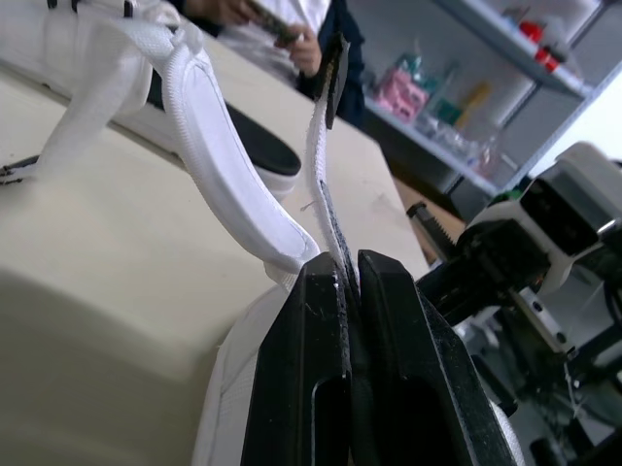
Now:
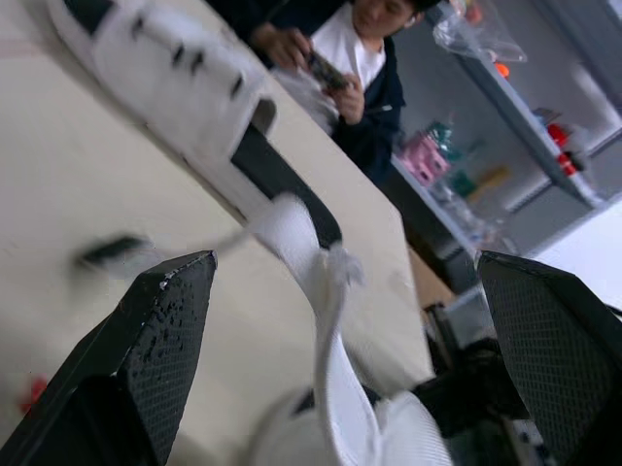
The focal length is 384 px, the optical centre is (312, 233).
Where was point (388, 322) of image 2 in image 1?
[377, 243]
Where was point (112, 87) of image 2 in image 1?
out of view
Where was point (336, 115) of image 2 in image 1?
[294, 69]
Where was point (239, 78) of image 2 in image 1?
[125, 1]
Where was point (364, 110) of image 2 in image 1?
[323, 55]
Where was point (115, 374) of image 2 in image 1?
on the gripper
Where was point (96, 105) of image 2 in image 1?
out of view
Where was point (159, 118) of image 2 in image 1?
[57, 73]
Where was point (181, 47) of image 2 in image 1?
out of view
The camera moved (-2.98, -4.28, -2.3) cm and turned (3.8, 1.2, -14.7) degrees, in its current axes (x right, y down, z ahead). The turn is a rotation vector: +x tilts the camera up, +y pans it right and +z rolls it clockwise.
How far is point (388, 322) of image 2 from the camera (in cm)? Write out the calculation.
Same point in image 1: (377, 243)
Lens distortion: small
Corrected for the turn = (377, 243) rotated by (-3.8, -1.2, 14.7) degrees = (361, 283)
Shift in y = 283 − 322 = -39 px
Pixels from centre = 283 − 233 = 50 px
Depth = (focal length × move down − pixels from centre × move ahead) / shift = (384 × (-4.28) − 50 × (-2.3)) / (-39) = (-1643.52 − (-115)) / (-39) = -1528.52 / (-39) = 39.2 cm
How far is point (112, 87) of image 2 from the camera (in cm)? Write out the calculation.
Same point in image 1: out of view, so can't triangulate
Depth ≈ 25.2 cm
